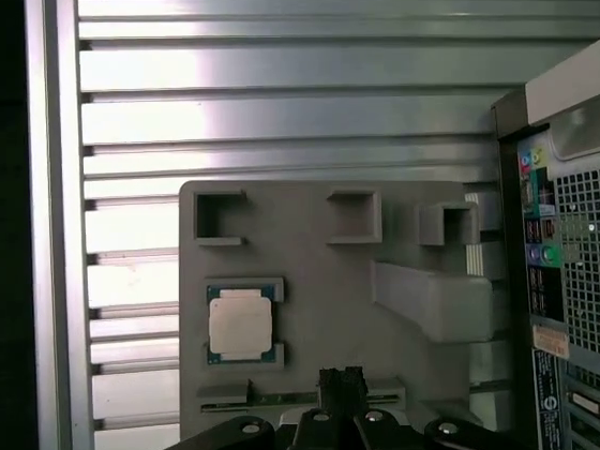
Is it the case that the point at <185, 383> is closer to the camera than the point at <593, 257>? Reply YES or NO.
NO.
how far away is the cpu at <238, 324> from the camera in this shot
29.7 cm.
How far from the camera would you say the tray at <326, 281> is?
31.7 cm.
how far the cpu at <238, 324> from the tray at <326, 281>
7.1 cm.
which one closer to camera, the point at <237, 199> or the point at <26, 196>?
The point at <237, 199>.
